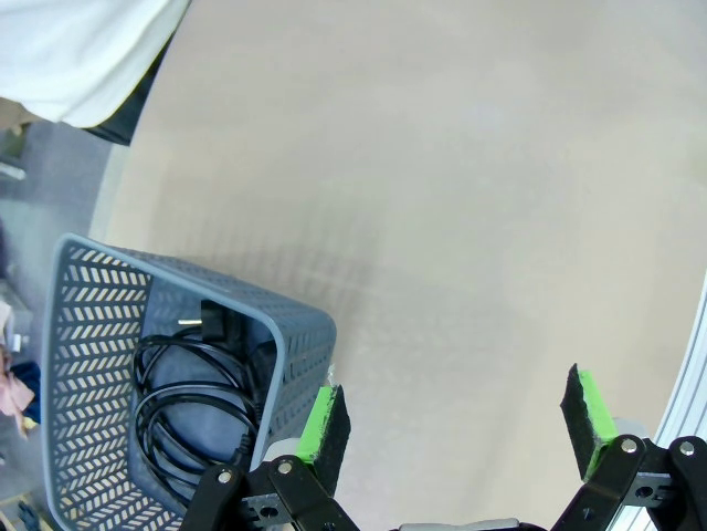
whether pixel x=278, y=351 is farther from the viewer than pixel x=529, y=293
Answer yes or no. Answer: no
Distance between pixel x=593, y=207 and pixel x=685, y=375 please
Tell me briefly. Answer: The straight-line distance between pixel x=593, y=207 and pixel x=685, y=375 is 0.174m.
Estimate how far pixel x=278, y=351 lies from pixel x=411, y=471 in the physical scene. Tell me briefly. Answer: The segment joining pixel x=411, y=471 and pixel x=278, y=351 has a length of 0.190m.
